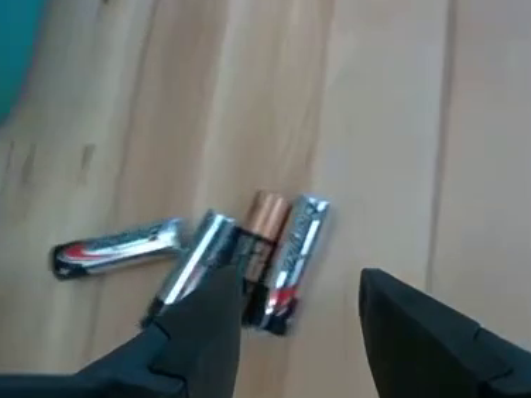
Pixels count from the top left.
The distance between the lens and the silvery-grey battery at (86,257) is 16.6 centimeters.
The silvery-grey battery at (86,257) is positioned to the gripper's left.
